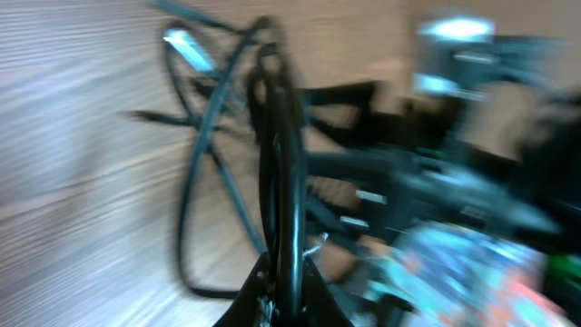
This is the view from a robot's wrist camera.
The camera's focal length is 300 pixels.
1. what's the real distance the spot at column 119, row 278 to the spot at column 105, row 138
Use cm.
They're about 16.5 cm apart.
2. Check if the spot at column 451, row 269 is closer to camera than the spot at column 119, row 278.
no
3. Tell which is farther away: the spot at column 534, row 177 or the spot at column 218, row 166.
The spot at column 218, row 166 is further.
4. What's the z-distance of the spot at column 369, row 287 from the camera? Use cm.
Close to 62.0 cm.
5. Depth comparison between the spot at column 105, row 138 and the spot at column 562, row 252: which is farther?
the spot at column 105, row 138
